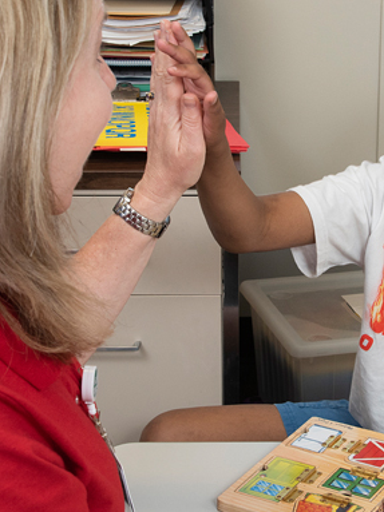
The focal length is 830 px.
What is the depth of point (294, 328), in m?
1.97
